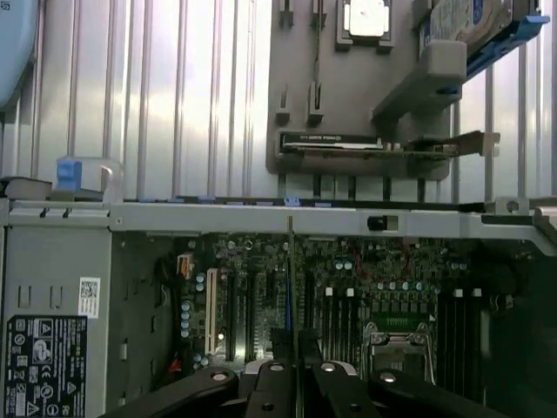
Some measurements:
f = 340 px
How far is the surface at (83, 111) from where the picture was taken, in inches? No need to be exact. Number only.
15
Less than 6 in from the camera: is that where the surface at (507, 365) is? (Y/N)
N
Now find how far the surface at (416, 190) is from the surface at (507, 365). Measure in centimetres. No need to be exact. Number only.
20
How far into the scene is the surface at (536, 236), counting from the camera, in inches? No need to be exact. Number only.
9
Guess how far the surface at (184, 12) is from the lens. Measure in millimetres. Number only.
388
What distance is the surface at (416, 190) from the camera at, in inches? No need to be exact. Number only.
15
